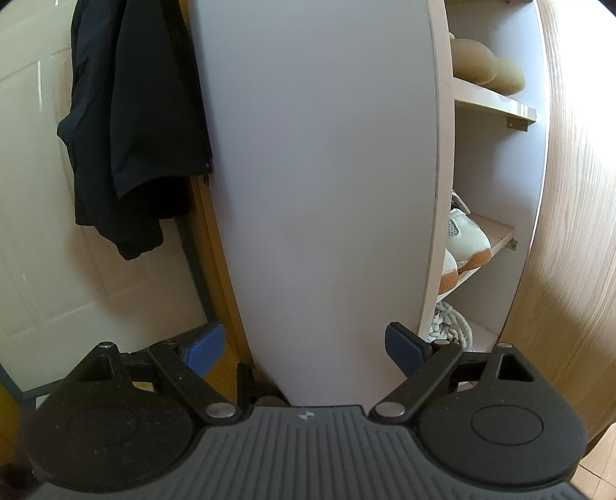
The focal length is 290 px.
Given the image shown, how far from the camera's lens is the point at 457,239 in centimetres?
23.3

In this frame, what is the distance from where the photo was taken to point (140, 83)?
0.294 m

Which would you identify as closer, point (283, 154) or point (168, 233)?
point (283, 154)

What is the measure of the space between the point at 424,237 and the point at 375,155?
0.055m

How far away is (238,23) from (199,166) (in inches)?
9.56

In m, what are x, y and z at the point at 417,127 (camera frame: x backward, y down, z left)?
(-0.123, -0.062, -0.055)

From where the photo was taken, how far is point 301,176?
0.763 feet

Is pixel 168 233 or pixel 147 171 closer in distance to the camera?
pixel 147 171

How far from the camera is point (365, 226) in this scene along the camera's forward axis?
0.185 meters

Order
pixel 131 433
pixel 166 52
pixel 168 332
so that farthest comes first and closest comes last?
pixel 168 332 > pixel 166 52 > pixel 131 433

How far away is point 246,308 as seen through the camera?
23.21 inches

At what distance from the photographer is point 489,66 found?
0.133 meters

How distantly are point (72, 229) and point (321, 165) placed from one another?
739 mm

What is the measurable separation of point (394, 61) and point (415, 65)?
0.045ft

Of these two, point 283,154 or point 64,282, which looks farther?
point 64,282

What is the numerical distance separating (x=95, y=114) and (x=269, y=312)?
40.0cm

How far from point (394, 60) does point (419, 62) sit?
16 mm

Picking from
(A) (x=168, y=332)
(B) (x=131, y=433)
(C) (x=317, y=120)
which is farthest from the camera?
(A) (x=168, y=332)

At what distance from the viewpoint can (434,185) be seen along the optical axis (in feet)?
0.420

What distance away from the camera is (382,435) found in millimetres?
51

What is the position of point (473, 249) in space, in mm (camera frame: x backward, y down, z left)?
(-226, -4, -151)

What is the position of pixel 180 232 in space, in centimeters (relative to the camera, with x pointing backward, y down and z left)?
(-76.6, -6.0, 35.3)

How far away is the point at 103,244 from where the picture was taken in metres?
0.649
